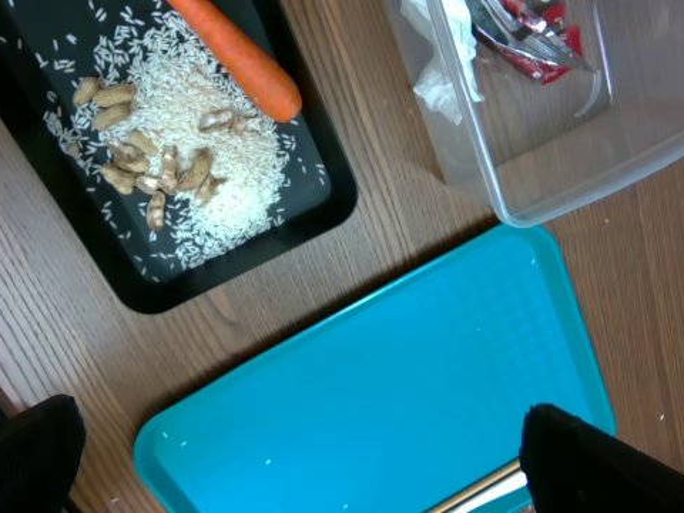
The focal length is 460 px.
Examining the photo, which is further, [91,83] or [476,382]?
[476,382]

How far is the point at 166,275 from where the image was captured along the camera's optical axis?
35.1cm

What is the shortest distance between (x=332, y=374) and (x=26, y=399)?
253 mm

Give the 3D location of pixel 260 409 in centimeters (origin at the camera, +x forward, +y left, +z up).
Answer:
(40.4, 7.3, -13.5)

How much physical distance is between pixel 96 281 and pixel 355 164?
22.0 cm

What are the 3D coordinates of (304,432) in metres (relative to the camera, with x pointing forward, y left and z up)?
(0.422, 0.035, -0.161)

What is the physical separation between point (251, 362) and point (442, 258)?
0.18m

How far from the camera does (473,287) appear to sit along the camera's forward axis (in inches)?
16.58

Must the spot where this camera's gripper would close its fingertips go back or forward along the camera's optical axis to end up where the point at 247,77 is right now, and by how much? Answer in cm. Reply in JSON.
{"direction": "forward", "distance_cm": 21.2}

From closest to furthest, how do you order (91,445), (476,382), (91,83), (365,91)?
(91,83)
(365,91)
(91,445)
(476,382)

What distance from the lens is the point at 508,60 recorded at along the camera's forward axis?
366mm

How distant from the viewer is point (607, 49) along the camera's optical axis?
389mm

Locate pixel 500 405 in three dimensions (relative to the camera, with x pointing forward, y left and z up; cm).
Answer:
(46.8, -15.6, -14.7)

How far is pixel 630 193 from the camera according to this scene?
0.44 m

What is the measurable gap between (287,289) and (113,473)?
0.739ft

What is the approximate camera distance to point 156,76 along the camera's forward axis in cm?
30.8

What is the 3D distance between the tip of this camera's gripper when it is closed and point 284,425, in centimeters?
34.4

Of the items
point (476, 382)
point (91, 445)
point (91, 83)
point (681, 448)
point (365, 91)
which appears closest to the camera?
point (91, 83)

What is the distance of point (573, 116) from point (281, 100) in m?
0.25

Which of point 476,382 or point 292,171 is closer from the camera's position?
point 292,171

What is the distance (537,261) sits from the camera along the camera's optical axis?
429 millimetres

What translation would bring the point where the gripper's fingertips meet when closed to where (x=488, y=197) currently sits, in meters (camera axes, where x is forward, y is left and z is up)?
(0.232, -0.108, 0.075)

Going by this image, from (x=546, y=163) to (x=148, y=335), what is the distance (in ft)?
1.15

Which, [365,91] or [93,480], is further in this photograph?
[93,480]

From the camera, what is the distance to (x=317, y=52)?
33.4 cm

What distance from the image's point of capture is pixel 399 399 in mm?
437

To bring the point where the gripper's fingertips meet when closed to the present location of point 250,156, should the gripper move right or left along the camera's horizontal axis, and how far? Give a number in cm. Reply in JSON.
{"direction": "left", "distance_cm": 5.9}
